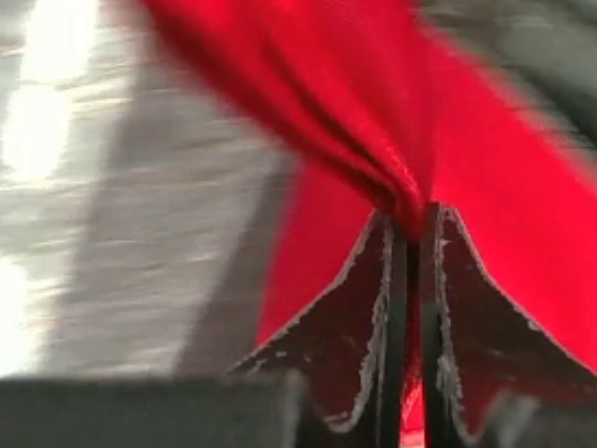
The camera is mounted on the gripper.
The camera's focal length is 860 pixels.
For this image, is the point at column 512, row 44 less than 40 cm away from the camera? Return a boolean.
True
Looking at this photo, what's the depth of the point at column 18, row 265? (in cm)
About 20.3 cm from the camera.
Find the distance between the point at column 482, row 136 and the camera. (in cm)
It's 22.1 cm away.
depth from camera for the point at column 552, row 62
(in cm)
The point at column 552, row 62 sits about 16.9 cm away.
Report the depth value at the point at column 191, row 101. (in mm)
It's roughly 194 mm from the lens.
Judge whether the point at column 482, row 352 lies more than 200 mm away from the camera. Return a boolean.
False
